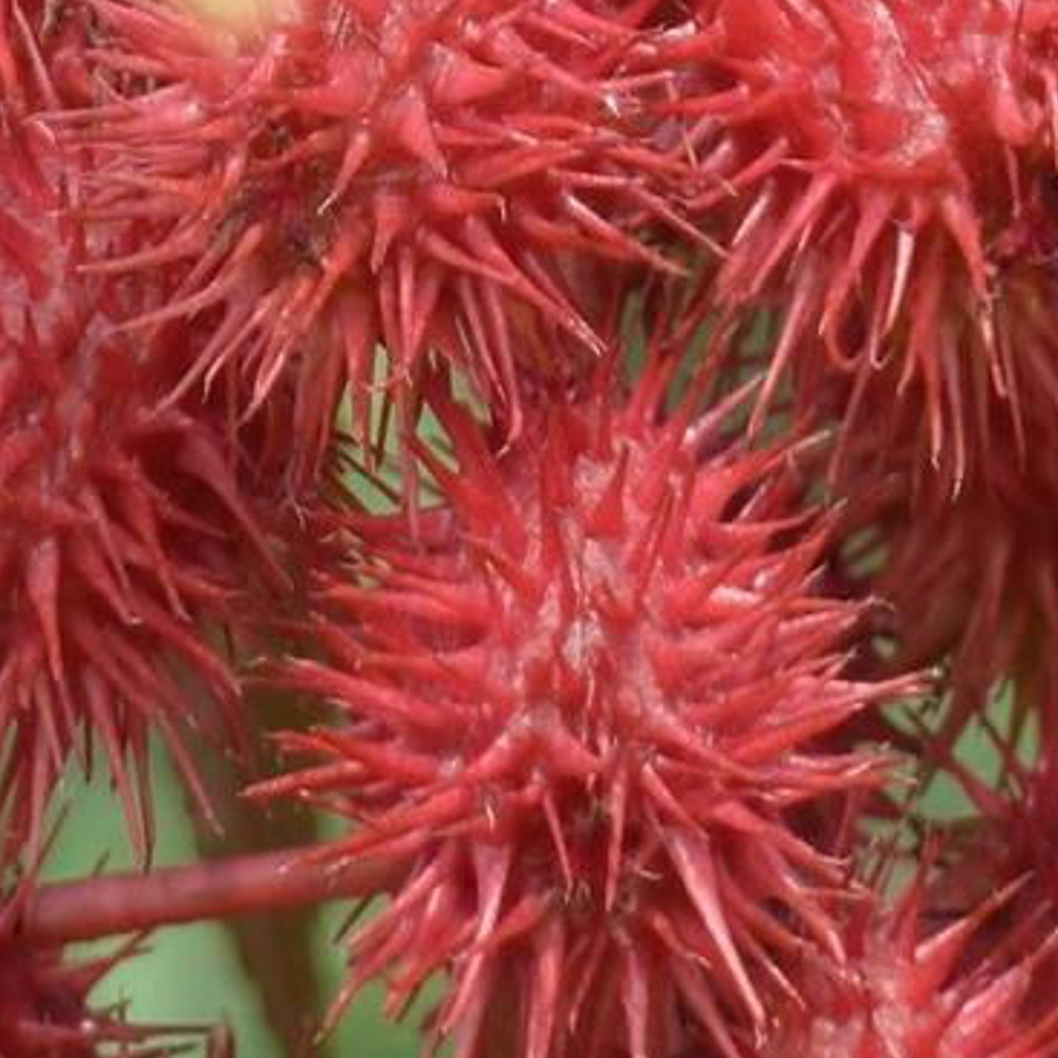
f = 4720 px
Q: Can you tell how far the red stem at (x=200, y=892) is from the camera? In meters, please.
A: ~0.202 meters
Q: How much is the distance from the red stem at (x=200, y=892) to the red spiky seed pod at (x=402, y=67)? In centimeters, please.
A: ~4.3 centimeters
